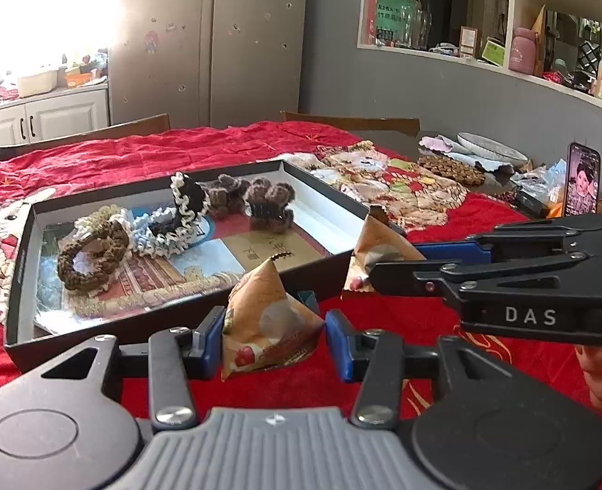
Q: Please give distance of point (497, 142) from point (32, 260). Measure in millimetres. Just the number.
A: 1098
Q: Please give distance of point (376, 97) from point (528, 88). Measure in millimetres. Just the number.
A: 663
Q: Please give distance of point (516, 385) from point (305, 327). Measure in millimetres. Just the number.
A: 90
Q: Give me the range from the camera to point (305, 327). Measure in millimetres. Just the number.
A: 140
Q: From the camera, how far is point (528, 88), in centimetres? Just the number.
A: 74.5
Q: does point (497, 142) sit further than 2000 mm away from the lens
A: no
